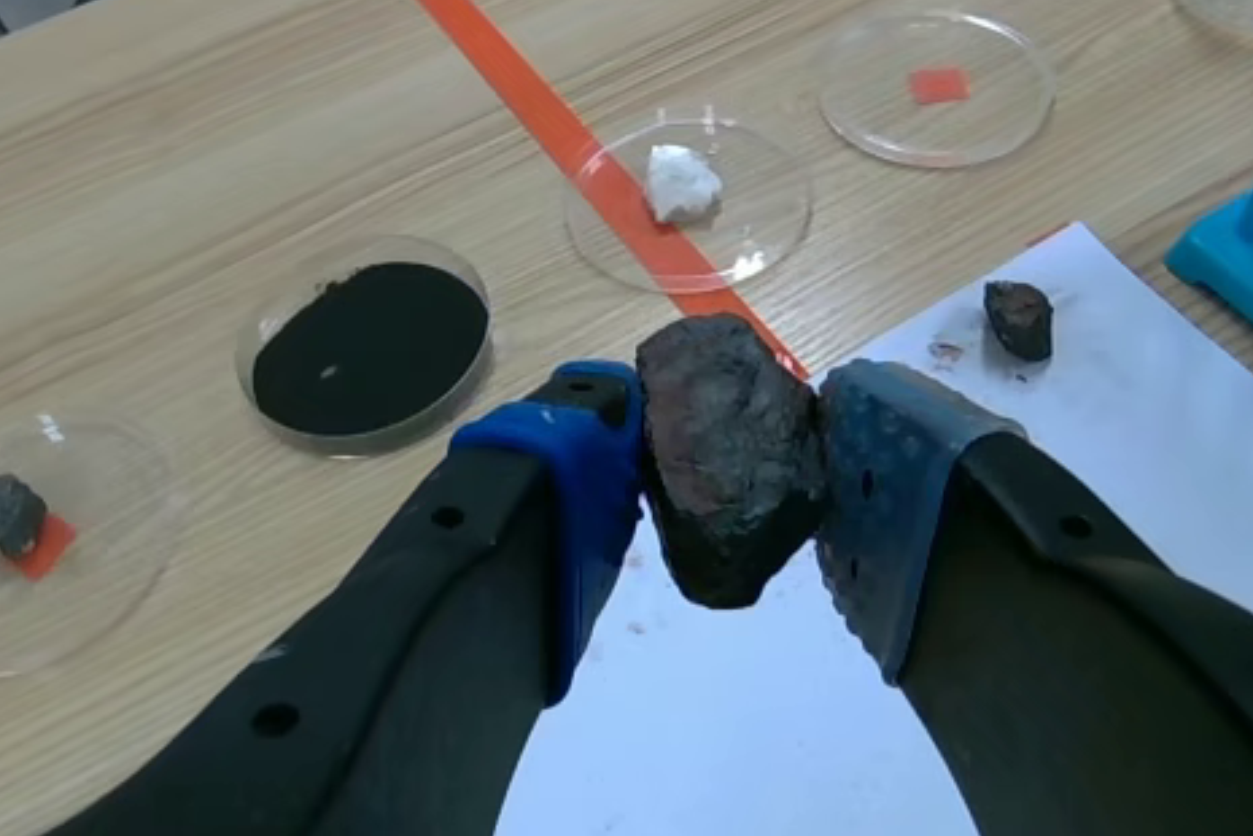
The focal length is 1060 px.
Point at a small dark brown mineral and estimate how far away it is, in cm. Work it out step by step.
Pixel: (1017, 311)
Endpoints: (1018, 284), (1018, 357)
Size in pixels = 357 - 284 = 73 px
True size: about 2.3 cm
Distance from the camera = focal length * true size / size in pixels = 1060 * 2.3 / 73 = 33.4 cm
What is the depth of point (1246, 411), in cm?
31.9
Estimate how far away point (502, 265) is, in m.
0.380
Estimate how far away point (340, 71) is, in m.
0.456
